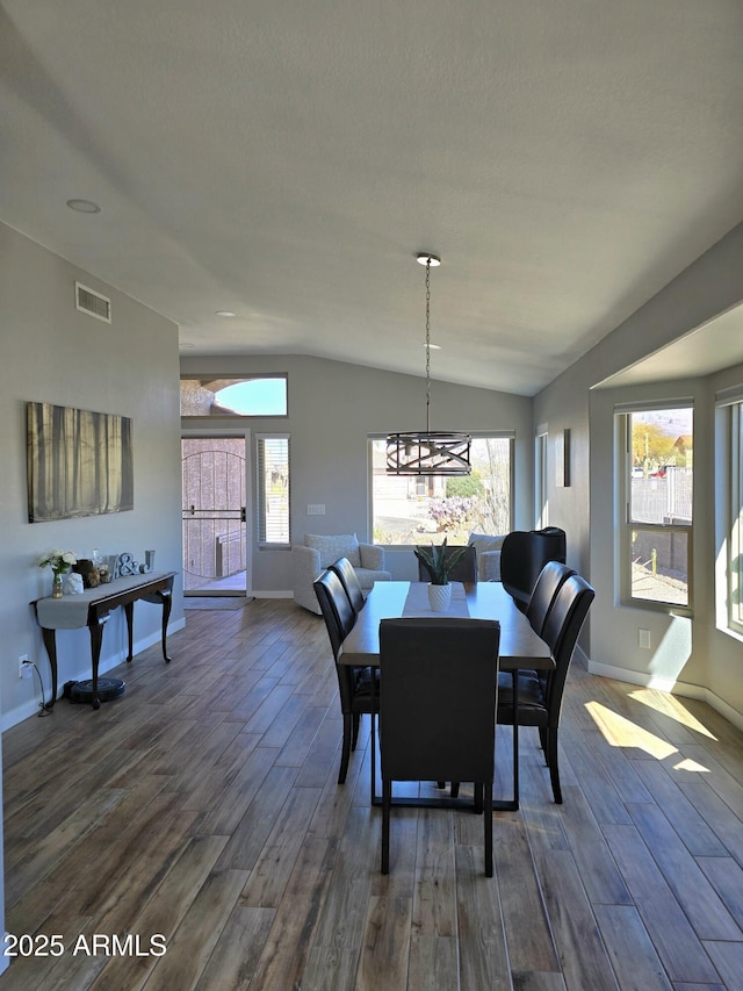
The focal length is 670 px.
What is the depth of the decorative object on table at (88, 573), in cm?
459.8
